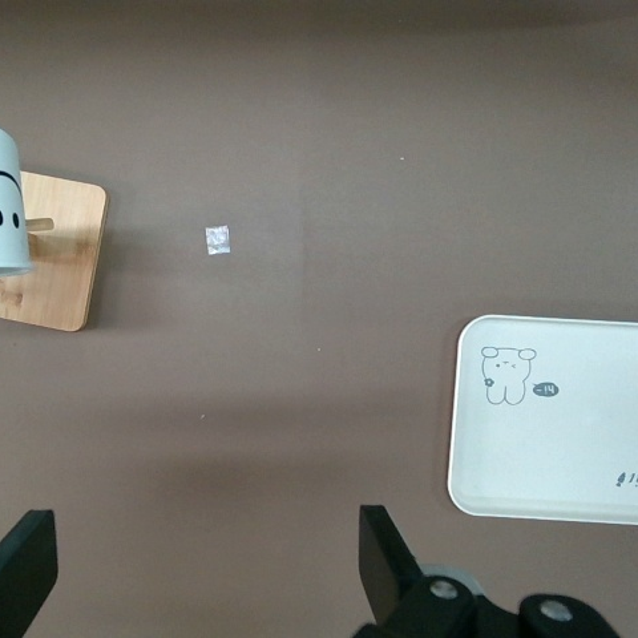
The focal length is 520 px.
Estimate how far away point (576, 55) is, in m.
0.539
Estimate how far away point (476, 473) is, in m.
0.559
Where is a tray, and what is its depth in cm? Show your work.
Position in the image: (560, 411)
Edges: (555, 518), (566, 319)
Span in pixels = √((566 − 555)² + (518 − 319)²) = 199 px
Physical span ≈ 21.8 cm
Distance from the camera = focal length × physical span ÷ span in pixels = 520 × 21.8 ÷ 199 = 57.0 cm
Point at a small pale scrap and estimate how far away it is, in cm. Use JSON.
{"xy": [217, 235], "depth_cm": 55.7}
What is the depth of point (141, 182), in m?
0.556
